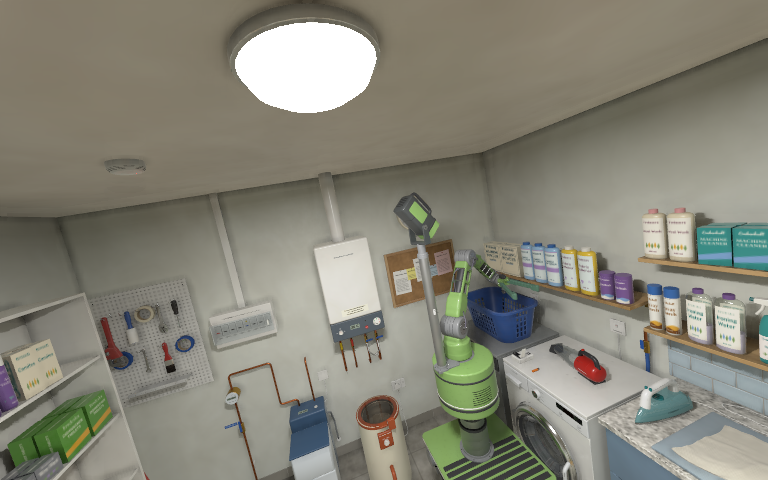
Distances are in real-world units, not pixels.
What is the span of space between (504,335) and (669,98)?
1630mm

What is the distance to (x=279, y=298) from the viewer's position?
7.074ft

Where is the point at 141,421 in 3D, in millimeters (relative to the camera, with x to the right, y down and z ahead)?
(-1736, 1299, 1959)

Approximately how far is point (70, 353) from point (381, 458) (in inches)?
77.45

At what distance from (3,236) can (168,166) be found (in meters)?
1.18

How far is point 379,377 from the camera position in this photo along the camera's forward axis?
7.947ft

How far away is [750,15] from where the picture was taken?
766 millimetres

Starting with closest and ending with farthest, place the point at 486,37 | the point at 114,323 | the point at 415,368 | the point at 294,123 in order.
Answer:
the point at 486,37, the point at 294,123, the point at 114,323, the point at 415,368

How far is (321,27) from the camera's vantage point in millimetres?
445

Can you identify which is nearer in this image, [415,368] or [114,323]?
[114,323]

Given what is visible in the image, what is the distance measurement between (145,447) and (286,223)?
6.223 ft

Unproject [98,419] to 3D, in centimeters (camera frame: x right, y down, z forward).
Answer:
(-151.2, 95.0, 144.9)

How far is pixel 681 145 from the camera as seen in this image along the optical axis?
1.24 m

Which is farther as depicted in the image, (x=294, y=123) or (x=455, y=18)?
(x=294, y=123)

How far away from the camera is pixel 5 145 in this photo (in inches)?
27.29

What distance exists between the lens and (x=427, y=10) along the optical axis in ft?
1.62

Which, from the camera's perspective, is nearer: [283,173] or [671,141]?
[671,141]

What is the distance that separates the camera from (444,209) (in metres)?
2.49

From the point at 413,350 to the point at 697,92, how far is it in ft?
7.74

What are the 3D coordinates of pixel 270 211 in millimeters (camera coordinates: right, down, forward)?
(-870, -219, 2098)

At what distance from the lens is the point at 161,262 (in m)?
1.93

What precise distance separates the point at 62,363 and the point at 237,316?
2.817 feet

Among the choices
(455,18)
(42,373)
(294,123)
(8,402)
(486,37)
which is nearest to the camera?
(455,18)
